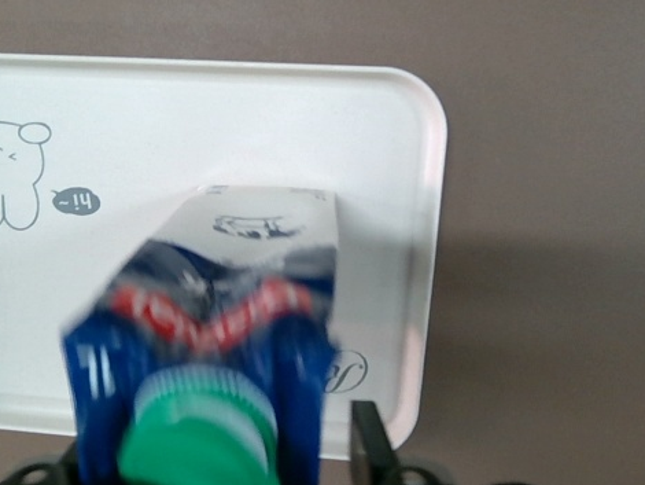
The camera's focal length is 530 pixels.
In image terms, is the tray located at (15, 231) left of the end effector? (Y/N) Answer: Y
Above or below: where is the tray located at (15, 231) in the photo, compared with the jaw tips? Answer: above
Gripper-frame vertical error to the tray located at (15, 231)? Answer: 4.3 centimetres up
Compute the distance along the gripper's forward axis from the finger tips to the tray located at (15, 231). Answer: 15.8 centimetres
